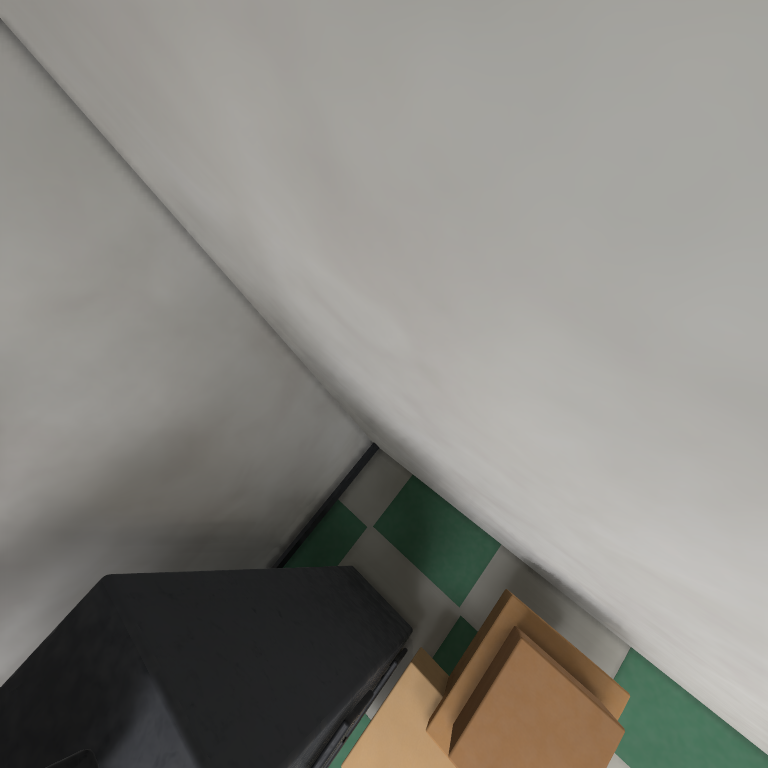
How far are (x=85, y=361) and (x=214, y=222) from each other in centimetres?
62.1

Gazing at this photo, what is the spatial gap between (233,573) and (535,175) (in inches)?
58.17

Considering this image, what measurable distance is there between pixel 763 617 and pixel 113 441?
1609 millimetres

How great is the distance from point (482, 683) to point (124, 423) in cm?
177.1

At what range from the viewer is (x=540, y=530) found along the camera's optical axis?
1.057 meters

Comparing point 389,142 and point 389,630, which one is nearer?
point 389,142

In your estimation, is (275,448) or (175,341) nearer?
(175,341)

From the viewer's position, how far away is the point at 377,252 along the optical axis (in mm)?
396

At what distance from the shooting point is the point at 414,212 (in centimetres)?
30.0

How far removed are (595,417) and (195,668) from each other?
3.261ft

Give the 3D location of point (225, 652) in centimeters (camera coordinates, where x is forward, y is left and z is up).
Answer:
(91.4, 41.0, -69.4)

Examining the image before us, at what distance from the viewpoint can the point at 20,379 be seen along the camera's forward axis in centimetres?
92.1

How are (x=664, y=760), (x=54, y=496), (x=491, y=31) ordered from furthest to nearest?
(x=664, y=760), (x=54, y=496), (x=491, y=31)

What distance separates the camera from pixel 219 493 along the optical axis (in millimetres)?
1759

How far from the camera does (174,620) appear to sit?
88.1 centimetres

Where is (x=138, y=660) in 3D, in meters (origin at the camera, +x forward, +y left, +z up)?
(0.747, 0.519, -0.584)

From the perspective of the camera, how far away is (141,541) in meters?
1.529

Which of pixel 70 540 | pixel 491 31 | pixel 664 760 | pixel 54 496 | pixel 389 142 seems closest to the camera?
pixel 491 31

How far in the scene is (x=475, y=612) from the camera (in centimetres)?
225.8

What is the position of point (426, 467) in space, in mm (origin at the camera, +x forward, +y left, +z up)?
(1749, -210, -413)

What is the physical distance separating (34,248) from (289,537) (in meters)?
2.318

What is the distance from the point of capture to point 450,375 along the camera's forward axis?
1.787 feet

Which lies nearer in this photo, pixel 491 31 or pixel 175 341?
pixel 491 31
